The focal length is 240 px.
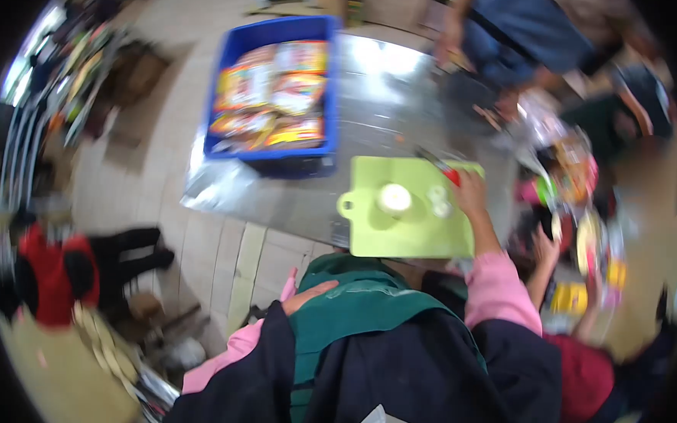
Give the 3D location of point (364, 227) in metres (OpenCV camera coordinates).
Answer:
(0.061, 0.036, 0.544)

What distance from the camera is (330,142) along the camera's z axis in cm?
45.7

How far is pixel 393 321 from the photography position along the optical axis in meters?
0.21

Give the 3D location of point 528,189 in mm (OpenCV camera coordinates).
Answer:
(627, -77, 585)

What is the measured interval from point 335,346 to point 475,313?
0.26 meters

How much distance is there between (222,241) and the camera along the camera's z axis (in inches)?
51.44

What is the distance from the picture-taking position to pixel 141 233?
52.83 inches

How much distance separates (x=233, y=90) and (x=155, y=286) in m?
1.64

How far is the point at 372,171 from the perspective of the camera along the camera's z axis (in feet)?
1.78

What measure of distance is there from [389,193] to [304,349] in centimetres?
39.1

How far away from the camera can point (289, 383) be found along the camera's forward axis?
166mm

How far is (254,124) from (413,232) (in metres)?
0.44

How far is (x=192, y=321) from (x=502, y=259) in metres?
1.84

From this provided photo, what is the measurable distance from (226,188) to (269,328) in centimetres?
43.2

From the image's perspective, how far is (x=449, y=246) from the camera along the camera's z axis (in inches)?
20.46

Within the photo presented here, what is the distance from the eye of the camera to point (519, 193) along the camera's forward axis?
588 millimetres

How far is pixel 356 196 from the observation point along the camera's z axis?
1.805 ft

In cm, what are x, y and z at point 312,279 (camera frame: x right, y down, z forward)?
(-7.5, 19.3, 65.0)
